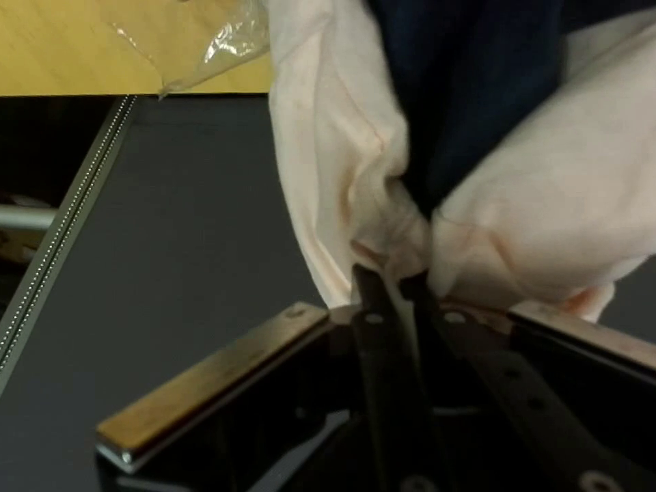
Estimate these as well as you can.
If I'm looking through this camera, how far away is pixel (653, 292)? Depth: 48.3 cm.
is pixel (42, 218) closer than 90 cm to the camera yes
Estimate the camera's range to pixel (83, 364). It's about 53.6 cm away.
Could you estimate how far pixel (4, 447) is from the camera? Somewhere near 50.5 cm.
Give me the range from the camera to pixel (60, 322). 56.6 cm.
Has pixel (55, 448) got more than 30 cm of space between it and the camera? yes
